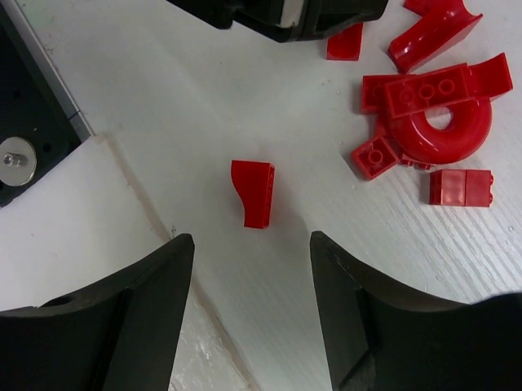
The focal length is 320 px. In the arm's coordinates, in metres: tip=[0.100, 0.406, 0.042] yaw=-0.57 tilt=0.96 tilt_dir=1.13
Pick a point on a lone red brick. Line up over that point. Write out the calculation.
Lone red brick: pixel (255, 194)
Going straight down, the gripper lands at: (260, 237)
Error right in the picture ≈ 0.000 m
Error up in the picture ≈ 0.022 m
Picture right, in the arm's axes = (cos(yaw), sin(yaw)) = (cos(-0.57), sin(-0.57)) = (0.842, -0.540)
Picture up, in the arm's axes = (-sin(yaw), cos(yaw)) = (0.540, 0.842)
Move = error right × picture right + error up × picture up = 0.000 × (0.842, -0.540) + 0.022 × (0.540, 0.842) = (0.012, 0.019) m
Target = tip + move = (0.100, 0.406) + (0.012, 0.019) = (0.112, 0.425) m
Length of the move = √(0.012² + 0.019²) = 0.022 m
Lined up before moving (within 0.02 m)? 0.022 ≥ 0.02, so no
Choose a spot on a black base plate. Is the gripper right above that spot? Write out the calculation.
Black base plate: pixel (32, 122)
Going straight down, the gripper lands at: (260, 237)
Error right in the picture ≈ -0.136 m
Error up in the picture ≈ 0.070 m
Picture right, in the arm's axes = (cos(yaw), sin(yaw)) = (cos(-0.57), sin(-0.57)) = (0.842, -0.540)
Picture up, in the arm's axes = (-sin(yaw), cos(yaw)) = (0.540, 0.842)
Move = error right × picture right + error up × picture up = -0.136 × (0.842, -0.540) + 0.070 × (0.540, 0.842) = (-0.077, 0.132) m
Target = tip + move = (0.100, 0.406) + (-0.077, 0.132) = (0.023, 0.538) m
Length of the move = √((-0.077)² + 0.132²) = 0.153 m
Lined up (within 0.02 m)? 0.153 ≥ 0.02, so no
